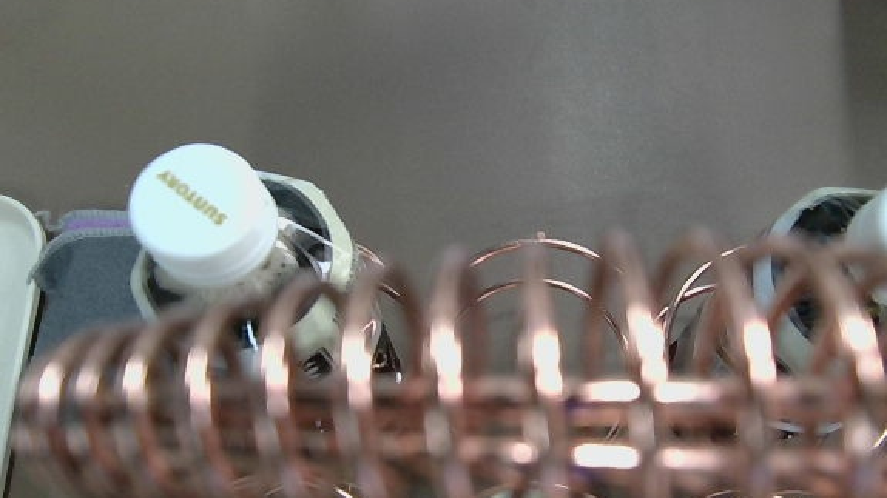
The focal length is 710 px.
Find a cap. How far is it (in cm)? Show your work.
Location: (204, 211)
Opposite edges: (159, 156), (247, 273)
Apparent span = √((247 - 159)² + (273 - 156)²) = 146 px
Physical span ≈ 3.3 cm
Depth = focal length × physical span / apparent span = 710 × 3.3 / 146 = 16.0 cm
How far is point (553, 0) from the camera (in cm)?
42.3
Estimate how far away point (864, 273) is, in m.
0.17
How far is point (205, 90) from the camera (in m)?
0.41
